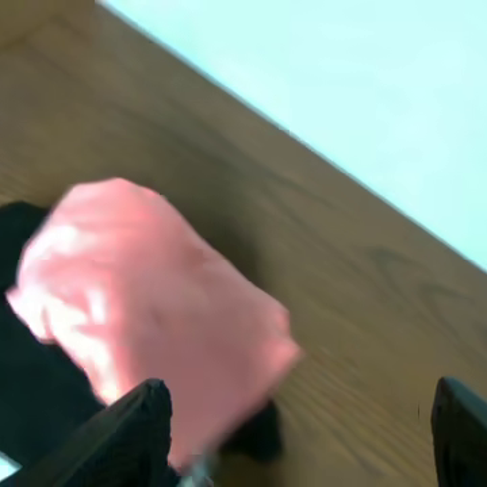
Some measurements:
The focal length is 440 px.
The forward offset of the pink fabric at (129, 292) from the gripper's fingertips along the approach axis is 168 mm.
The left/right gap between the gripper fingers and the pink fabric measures 105 mm to the left.
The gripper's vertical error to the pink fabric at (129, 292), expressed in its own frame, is 80 mm down.
